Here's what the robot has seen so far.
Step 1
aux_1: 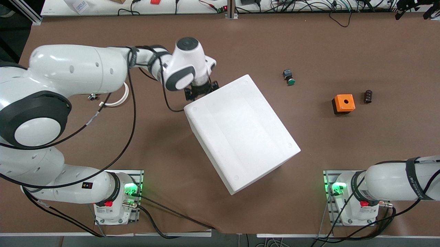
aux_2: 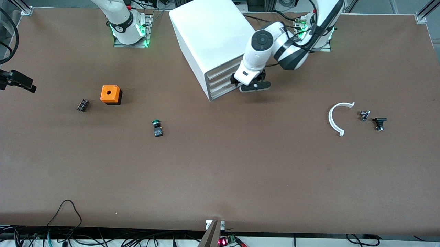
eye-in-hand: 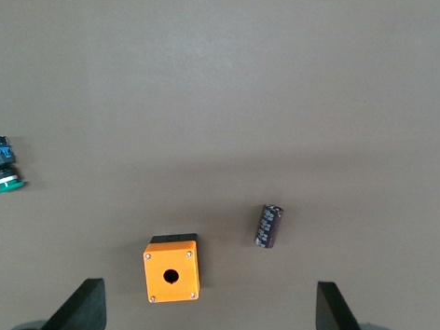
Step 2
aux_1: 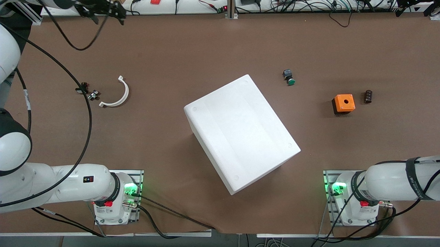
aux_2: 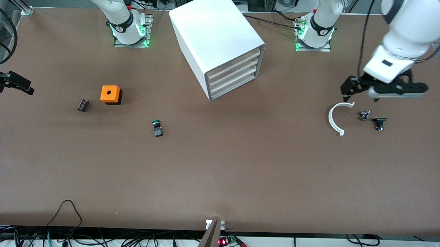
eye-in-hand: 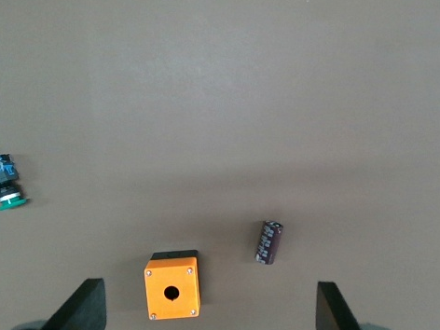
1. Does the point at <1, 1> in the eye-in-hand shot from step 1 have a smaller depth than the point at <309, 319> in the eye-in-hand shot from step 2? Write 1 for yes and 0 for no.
1
